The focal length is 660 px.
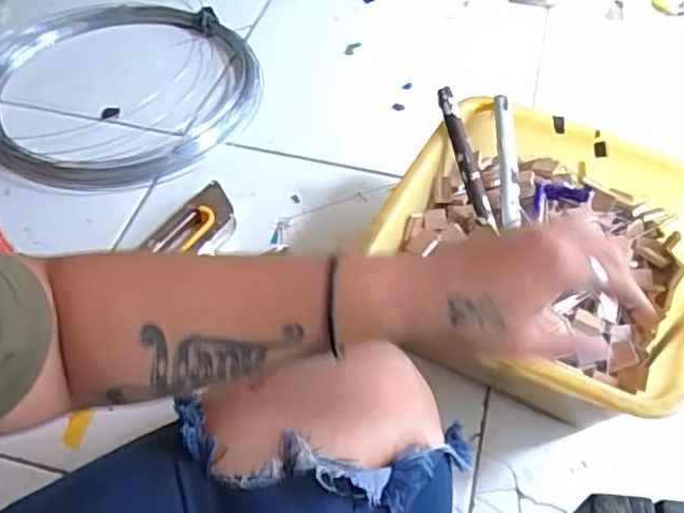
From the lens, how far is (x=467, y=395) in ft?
1.904

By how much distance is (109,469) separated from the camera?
43.7 centimetres

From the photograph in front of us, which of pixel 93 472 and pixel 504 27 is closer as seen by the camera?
pixel 93 472

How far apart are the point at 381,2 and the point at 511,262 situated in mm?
739

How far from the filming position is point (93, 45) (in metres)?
0.911

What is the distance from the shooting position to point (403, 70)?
2.964 feet

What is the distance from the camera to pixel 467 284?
34.8cm

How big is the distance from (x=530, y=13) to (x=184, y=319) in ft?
2.783

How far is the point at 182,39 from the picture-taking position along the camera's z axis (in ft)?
3.022

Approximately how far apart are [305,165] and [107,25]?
0.393 metres

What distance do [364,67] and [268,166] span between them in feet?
0.927

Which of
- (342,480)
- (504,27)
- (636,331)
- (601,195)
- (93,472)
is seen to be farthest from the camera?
(504,27)

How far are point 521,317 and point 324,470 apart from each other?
5.55 inches

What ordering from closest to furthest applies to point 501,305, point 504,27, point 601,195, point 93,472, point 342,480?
point 501,305
point 342,480
point 93,472
point 601,195
point 504,27

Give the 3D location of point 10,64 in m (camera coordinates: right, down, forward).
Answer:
(-0.416, -0.241, 0.848)

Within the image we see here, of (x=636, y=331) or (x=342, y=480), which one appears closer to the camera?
(x=342, y=480)

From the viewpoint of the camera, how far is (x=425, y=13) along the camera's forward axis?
3.142ft

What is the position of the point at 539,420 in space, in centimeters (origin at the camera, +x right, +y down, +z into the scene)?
(17.5, 14.6, 57.8)

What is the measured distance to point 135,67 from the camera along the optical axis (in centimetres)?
88.7

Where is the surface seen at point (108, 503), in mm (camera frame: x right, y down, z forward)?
(-142, 151, 409)

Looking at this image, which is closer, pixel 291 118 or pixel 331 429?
pixel 331 429

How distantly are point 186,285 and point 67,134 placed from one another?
520 millimetres

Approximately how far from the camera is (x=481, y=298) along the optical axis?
34.5 cm
